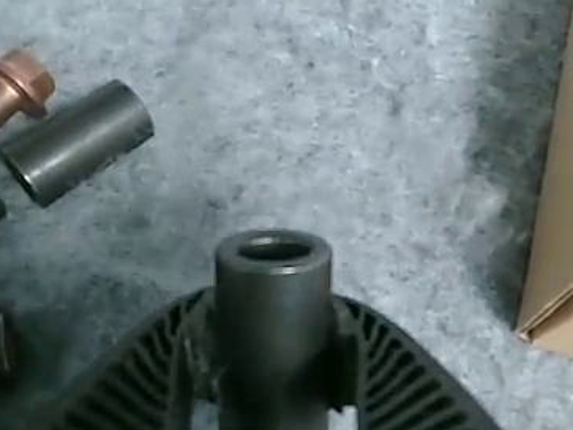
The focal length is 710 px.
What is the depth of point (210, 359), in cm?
11.4
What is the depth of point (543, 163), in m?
0.204
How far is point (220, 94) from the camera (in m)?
0.198
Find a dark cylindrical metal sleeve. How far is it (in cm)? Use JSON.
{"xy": [103, 125], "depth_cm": 17.4}
